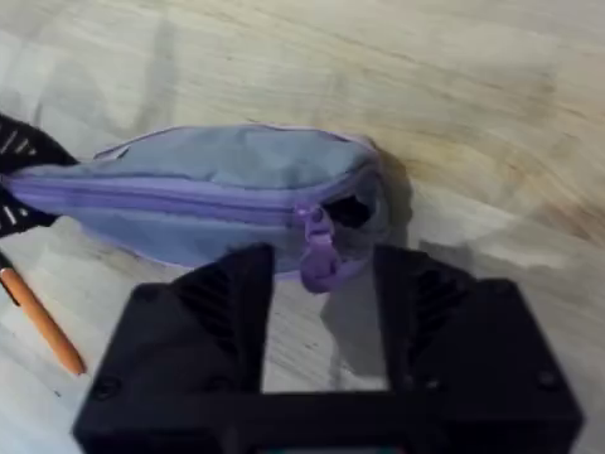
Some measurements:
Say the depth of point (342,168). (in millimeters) 216 mm
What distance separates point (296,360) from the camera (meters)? 0.277 m
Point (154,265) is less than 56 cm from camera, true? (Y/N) Y
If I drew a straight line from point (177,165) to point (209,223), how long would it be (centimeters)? 3.1 cm
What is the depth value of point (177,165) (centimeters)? 21.6 cm
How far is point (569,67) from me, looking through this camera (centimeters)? 22.1 cm
